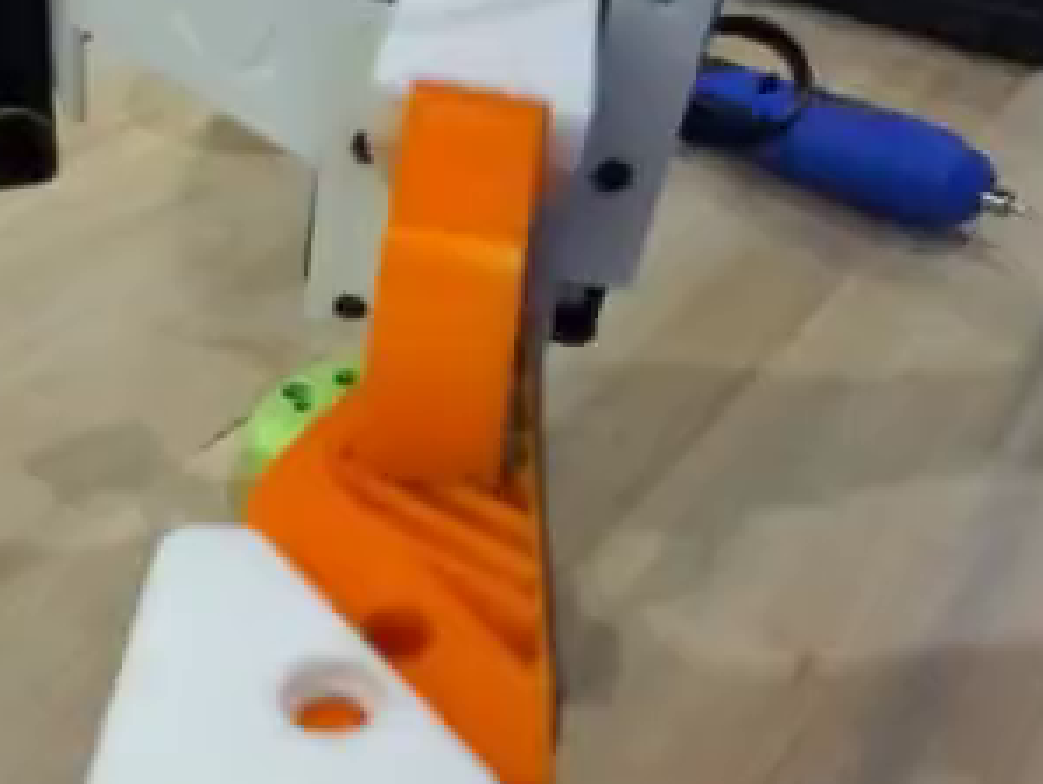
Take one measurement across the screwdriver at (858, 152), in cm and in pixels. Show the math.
Real span ≈ 4.4 cm
Edges: (844, 200), (872, 106)
Span in pixels = √((872 - 844)² + (200 - 106)²) = 98 px
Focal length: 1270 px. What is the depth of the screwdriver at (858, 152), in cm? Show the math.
Distance from the camera = focal length · real span / span in pixels = 1270 · 4.4 / 98 = 57.0 cm
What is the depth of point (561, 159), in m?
0.180
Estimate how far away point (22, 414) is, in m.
0.458
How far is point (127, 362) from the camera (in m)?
0.486
